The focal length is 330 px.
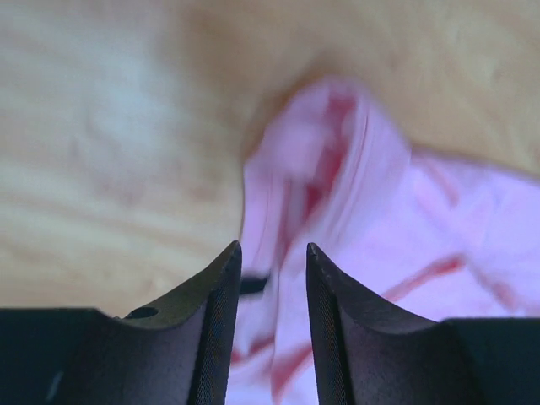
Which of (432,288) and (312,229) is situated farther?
(432,288)

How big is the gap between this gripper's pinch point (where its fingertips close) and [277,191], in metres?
0.039

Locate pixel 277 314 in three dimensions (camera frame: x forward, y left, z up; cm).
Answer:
(22.1, -0.1, -7.3)

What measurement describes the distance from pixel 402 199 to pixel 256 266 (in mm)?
96

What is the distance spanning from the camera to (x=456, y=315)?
263 millimetres

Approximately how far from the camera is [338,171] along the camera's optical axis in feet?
0.567

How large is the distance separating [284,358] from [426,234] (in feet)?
0.449

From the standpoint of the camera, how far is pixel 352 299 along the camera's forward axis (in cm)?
8.6

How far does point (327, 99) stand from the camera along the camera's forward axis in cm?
15.4

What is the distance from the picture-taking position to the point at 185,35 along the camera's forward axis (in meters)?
0.128

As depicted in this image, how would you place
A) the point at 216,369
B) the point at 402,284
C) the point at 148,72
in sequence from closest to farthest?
the point at 216,369 → the point at 148,72 → the point at 402,284

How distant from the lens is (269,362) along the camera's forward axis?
246 mm

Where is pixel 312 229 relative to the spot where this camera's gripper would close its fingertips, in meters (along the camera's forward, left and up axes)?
(0.039, -0.022, 0.006)

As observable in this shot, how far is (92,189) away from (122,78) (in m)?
0.054

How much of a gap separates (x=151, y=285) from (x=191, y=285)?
10.9 centimetres

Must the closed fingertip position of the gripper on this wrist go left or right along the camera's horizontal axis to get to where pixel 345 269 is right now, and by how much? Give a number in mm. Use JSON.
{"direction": "right", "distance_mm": 46}

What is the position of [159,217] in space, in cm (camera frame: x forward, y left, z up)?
(16.7, 5.9, -0.6)

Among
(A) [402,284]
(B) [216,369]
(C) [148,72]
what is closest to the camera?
(B) [216,369]

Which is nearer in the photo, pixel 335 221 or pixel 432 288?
pixel 335 221

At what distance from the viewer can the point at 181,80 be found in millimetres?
136

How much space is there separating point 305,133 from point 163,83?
6.9 centimetres

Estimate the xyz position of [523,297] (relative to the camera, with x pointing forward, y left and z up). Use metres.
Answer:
(0.272, -0.208, -0.078)

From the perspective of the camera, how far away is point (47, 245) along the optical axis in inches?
6.38

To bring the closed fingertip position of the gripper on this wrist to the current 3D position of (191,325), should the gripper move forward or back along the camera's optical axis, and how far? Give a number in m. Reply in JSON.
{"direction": "back", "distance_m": 0.087}

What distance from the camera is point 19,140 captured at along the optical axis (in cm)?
13.5

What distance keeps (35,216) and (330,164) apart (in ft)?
0.478

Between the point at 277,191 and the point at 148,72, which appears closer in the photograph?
the point at 148,72
